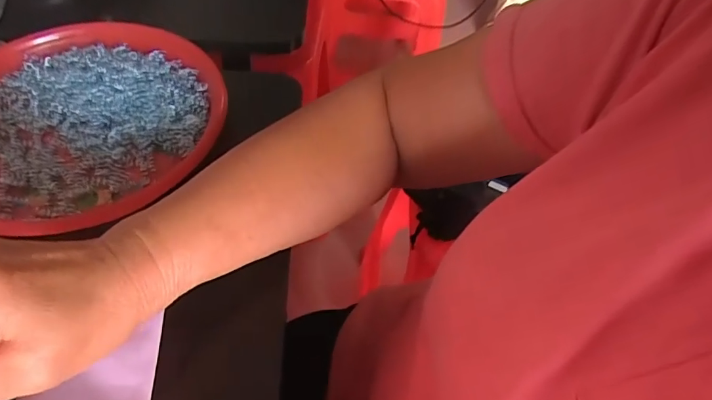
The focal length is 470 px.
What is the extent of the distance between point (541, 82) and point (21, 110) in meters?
0.396

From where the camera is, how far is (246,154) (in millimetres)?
294

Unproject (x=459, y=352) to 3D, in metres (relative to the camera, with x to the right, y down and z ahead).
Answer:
(0.050, 0.076, 0.239)

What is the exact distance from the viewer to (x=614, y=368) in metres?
0.187

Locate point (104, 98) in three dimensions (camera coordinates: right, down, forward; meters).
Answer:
(-0.209, -0.085, 0.368)

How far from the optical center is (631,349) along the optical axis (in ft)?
0.609

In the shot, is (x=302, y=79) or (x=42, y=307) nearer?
(x=42, y=307)

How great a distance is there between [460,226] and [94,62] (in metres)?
0.503

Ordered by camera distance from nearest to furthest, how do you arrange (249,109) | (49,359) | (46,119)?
(49,359)
(46,119)
(249,109)

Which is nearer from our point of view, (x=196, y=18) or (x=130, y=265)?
(x=130, y=265)

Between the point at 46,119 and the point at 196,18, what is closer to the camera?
the point at 46,119

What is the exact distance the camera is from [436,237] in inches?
27.17

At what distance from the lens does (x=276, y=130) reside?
1.047 feet

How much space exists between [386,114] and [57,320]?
0.228 metres

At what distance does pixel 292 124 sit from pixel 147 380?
188 millimetres

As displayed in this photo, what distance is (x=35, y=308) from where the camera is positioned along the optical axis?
165 mm

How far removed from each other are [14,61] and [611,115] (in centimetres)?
46.7

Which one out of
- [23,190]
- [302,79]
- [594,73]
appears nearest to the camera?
[594,73]

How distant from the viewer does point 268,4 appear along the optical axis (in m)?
1.157

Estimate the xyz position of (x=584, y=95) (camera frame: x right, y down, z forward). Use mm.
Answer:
(105, -48, 239)

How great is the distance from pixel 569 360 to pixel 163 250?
0.615 feet

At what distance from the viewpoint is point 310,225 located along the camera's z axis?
300 mm

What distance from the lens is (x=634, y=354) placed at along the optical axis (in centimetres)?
18.5
